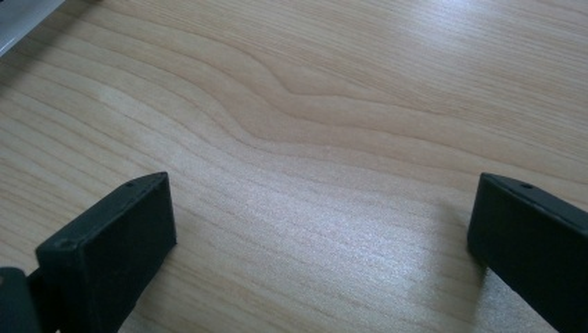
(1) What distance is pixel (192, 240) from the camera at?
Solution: 4 inches
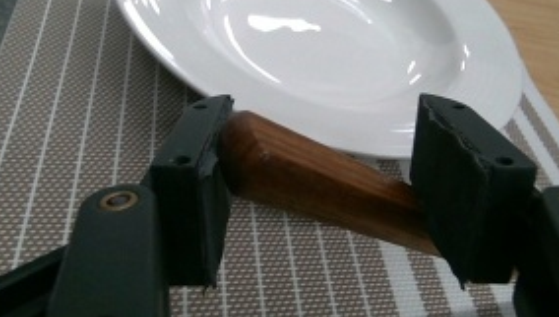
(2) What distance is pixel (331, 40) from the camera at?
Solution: 9 inches
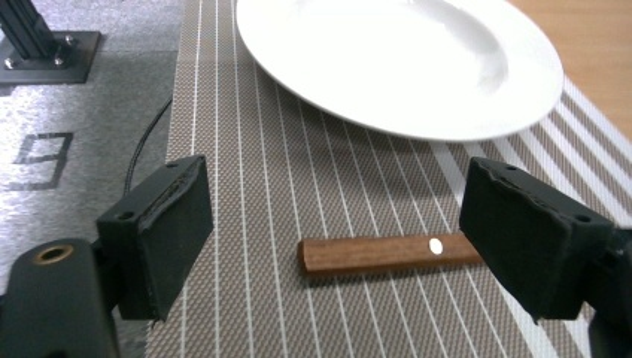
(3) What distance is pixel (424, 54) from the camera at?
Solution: 10 inches
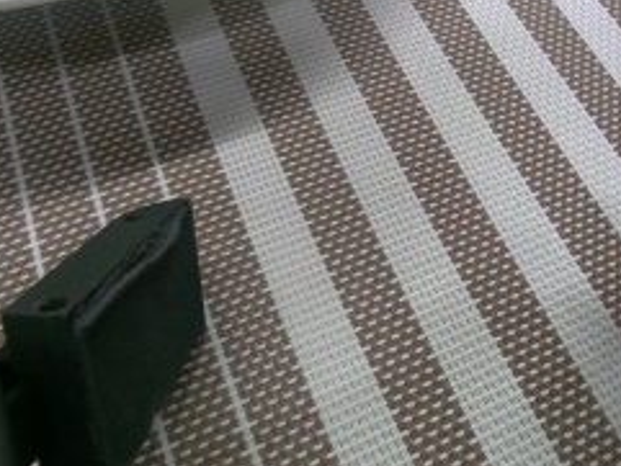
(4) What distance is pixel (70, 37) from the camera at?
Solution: 5 inches
